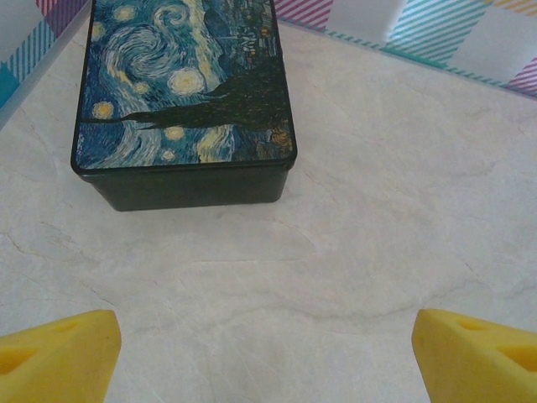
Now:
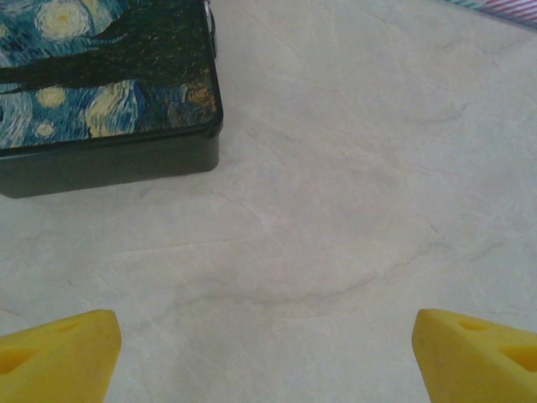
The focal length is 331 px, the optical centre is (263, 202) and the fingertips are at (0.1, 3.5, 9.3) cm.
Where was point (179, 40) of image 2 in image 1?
[266, 98]
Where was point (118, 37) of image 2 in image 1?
[223, 94]
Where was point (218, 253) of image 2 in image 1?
[277, 270]
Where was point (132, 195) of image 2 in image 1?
[211, 216]
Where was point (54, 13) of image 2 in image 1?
[180, 77]
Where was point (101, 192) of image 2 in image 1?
[185, 212]
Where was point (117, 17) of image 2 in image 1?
[223, 81]
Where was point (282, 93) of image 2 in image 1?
[335, 144]
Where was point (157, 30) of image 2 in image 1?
[251, 91]
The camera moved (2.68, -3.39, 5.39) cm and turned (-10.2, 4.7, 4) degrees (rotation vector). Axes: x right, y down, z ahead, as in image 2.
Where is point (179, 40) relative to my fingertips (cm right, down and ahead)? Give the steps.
In image 1: (266, 98)
Lens distortion: small
Corrected for the turn = (266, 98) rotated by (10.2, -4.7, -4) degrees = (228, 29)
Parallax in x = 228 − 179 = 49 px
Pixels from centre = 228 − 263 = -35 px
Depth = (focal length × move right − pixels from centre × move ahead) ÷ parallax = (331 × 2.68 − (-35) × 5.39) ÷ 49 = (887.08 − (-188.65)) ÷ 49 = 1075.73 ÷ 49 = 22.0 cm
Right of the camera ≈ -5.7 cm
Down from the camera ≈ -10.9 cm
From the fingertips = (right, down, depth) − fingertips = (-5.7, -10.9, 22.0) − (0.1, 3.5, 9.3) = (-5.8, -14.4, 12.7) cm
If I closed now, would that point be between the fingertips? no
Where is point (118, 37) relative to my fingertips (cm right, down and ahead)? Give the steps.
In image 1: (223, 94)
Lens distortion: small
Corrected for the turn = (223, 94) rotated by (10.2, -4.7, -4) degrees = (180, 26)
Parallax in x = 180 − 118 = 62 px
Pixels from centre = 180 − 263 = -83 px
Depth = (focal length × move right − pixels from centre × move ahead) ÷ parallax = (331 × 2.68 − (-83) × 5.39) ÷ 62 = (887.08 − (-447.37)) ÷ 62 = 1334.45 ÷ 62 = 21.5 cm
Right of the camera ≈ -9.6 cm
Down from the camera ≈ -10.9 cm
From the fingertips = (right, down, depth) − fingertips = (-9.6, -10.9, 21.5) − (0.1, 3.5, 9.3) = (-9.7, -14.4, 12.2) cm
If I closed now, would that point be between the fingertips? no
